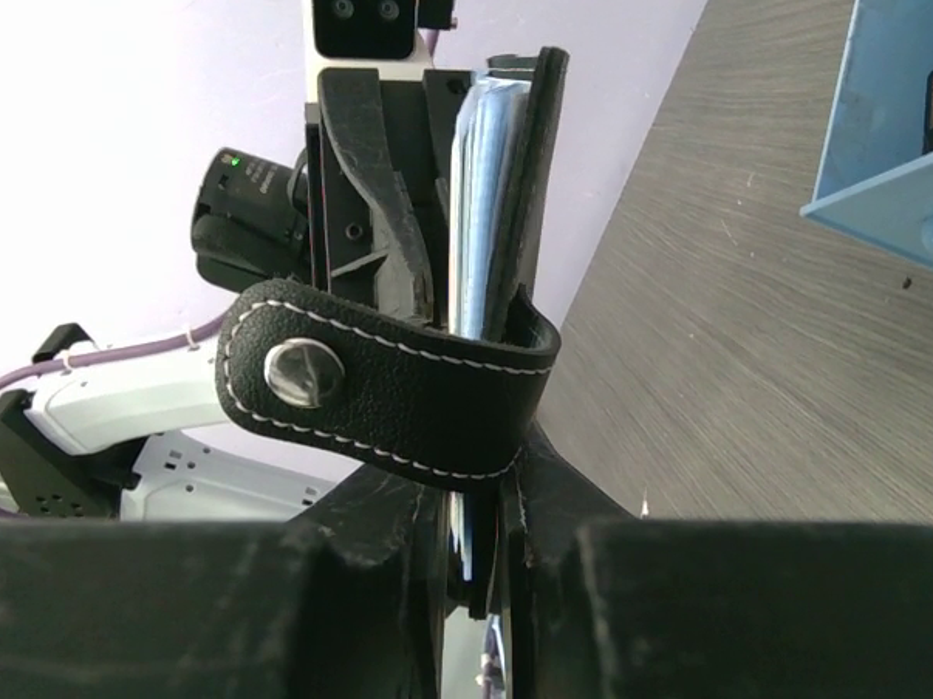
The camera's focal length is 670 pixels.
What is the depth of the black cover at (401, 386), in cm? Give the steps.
Real size ~ 4.3 cm
Endpoints: (216, 377), (541, 394)
Size in pixels = sqrt((541 - 216)**2 + (394 - 377)**2) = 325 px
Depth = focal length * real size / size in pixels = 670 * 4.3 / 325 = 8.9 cm
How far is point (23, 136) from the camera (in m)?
0.68
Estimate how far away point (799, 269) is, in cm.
39.3
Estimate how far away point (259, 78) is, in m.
0.69
